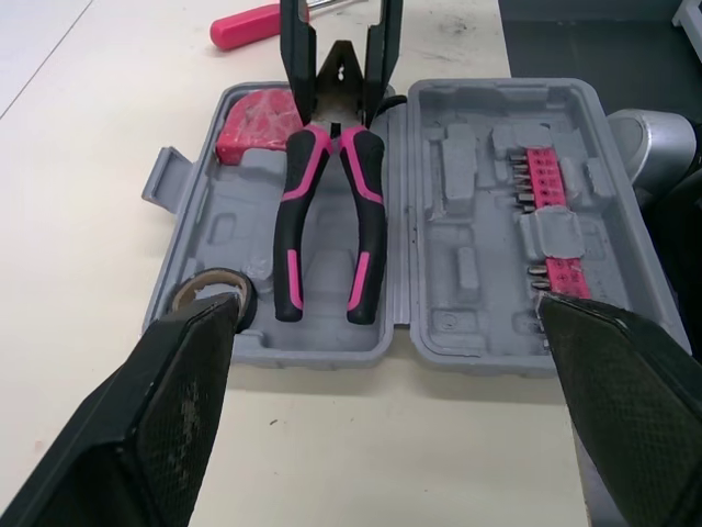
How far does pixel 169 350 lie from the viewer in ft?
0.221

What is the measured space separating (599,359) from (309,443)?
14.2 centimetres

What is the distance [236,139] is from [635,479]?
0.850 ft

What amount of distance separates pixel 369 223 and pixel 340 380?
0.243 ft

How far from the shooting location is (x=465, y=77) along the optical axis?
318 mm

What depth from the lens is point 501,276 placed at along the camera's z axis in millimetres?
219

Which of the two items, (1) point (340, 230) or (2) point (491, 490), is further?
(1) point (340, 230)

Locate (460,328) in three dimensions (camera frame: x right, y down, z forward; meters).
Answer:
(0.051, 0.030, 0.203)

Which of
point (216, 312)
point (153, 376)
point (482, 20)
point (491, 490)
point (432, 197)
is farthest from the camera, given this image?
point (482, 20)

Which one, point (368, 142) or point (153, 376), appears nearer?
point (153, 376)

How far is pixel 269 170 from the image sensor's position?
10.31 inches

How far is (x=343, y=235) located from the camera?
0.786 ft

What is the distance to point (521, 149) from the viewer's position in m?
0.252

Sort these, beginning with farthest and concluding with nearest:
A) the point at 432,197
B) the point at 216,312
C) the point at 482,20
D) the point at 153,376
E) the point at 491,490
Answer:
the point at 482,20
the point at 432,197
the point at 491,490
the point at 216,312
the point at 153,376

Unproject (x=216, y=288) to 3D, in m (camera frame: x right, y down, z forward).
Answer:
(-0.070, 0.012, 0.224)

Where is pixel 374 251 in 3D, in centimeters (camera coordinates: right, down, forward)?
(1.0, -0.6, 19.1)

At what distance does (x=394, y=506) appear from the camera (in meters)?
0.175

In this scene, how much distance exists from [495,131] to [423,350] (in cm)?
15.0

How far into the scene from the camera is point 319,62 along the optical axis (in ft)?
1.114

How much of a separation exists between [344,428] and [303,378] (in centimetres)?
3.0

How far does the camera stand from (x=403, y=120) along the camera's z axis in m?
0.268

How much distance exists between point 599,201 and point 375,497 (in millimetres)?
187

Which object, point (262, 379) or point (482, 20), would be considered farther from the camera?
point (482, 20)
